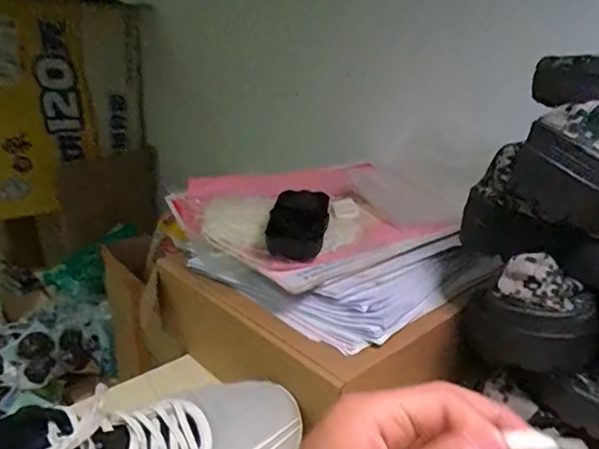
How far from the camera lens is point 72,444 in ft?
0.965

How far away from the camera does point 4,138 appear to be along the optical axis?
1.108m

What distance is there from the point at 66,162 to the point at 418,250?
0.994 m

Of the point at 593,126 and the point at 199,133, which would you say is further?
the point at 199,133

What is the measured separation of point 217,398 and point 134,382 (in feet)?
0.480

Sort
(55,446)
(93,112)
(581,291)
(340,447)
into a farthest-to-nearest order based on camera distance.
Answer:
1. (93,112)
2. (581,291)
3. (55,446)
4. (340,447)

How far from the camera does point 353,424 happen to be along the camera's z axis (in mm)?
221

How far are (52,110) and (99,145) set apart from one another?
18.3 centimetres

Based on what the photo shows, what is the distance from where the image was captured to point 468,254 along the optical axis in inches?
20.55

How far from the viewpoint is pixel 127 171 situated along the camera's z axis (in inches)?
53.04

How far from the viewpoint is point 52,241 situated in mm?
1292

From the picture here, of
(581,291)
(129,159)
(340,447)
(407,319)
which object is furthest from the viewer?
(129,159)

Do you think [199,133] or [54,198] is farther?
[199,133]

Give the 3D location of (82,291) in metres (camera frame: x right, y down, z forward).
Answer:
(-0.403, 0.125, 0.986)

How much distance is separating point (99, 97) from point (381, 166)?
0.673m

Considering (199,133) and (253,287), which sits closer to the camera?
(253,287)

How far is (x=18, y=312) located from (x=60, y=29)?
59.9cm

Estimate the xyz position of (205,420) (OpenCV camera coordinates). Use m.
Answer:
(-0.065, 0.136, 0.369)

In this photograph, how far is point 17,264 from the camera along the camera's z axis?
4.145 ft

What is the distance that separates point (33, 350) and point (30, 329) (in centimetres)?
9.1

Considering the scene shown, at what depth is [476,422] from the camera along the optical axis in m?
0.218

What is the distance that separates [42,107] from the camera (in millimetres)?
1055

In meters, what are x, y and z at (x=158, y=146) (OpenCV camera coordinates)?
(-0.358, -0.198, 1.348)
